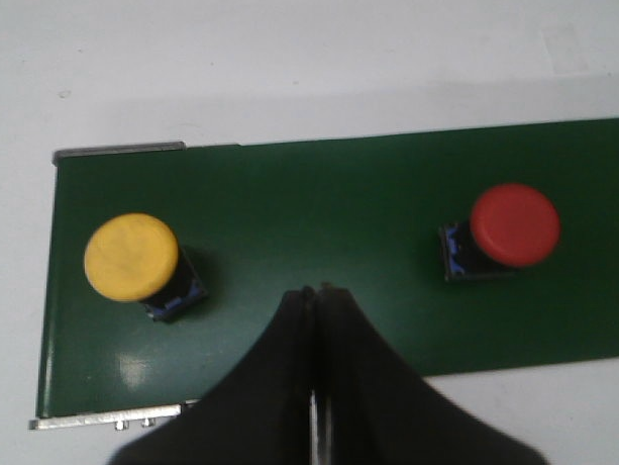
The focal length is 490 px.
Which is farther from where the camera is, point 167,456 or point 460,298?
point 460,298

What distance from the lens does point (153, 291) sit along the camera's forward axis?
0.224 metres

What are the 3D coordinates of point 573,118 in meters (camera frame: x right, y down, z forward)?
(0.208, -0.090, 0.388)

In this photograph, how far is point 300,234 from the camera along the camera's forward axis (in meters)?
0.290

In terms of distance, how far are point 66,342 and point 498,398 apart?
267 millimetres

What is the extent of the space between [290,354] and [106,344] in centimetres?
21.5

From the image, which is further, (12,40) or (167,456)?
(12,40)

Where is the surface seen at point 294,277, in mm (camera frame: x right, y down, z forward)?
(-9, 26, 284)

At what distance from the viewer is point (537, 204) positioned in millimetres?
235

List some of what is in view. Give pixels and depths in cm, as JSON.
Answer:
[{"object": "yellow button", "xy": [134, 260], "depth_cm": 22.1}]

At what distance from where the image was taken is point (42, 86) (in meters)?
0.392

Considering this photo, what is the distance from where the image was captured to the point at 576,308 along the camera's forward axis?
0.279 m

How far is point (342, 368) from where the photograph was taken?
0.086 m

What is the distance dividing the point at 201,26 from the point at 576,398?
0.396 m

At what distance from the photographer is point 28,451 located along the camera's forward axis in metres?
0.322

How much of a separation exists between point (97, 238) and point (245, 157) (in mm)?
107

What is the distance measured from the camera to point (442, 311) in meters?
0.279

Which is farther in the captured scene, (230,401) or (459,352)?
(459,352)
